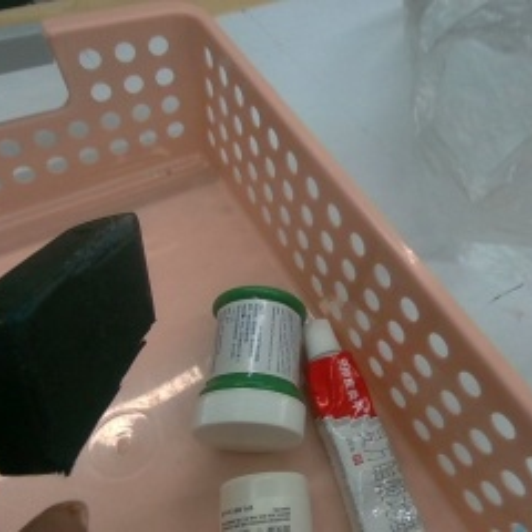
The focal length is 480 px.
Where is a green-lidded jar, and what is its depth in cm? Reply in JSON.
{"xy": [251, 402], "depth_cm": 16.3}
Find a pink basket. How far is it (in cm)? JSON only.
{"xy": [174, 142], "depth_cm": 25.9}
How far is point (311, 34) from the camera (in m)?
0.36
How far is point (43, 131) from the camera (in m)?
0.21
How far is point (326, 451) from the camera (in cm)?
19.6
